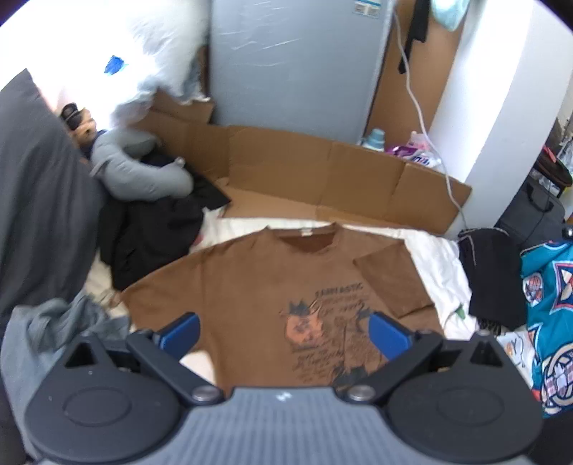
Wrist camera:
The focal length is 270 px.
whats closer to the camera the surface at (278, 383) or the surface at (328, 223)
the surface at (278, 383)
So how far away from us is the surface at (466, 310) in this picture?
58.2 cm
Kindly provide the distance between the surface at (278, 383) and the surface at (254, 46).
76.8 cm
Kindly provide the distance between the surface at (178, 86) and the surface at (270, 274).
53.1 cm
Distance of the surface at (270, 274) from camera < 100 cm?
yes
Which one is closer up, the surface at (254, 46) or the surface at (305, 382)?
the surface at (305, 382)
From this vantage point, how far off is the surface at (178, 86)?
53.7 cm
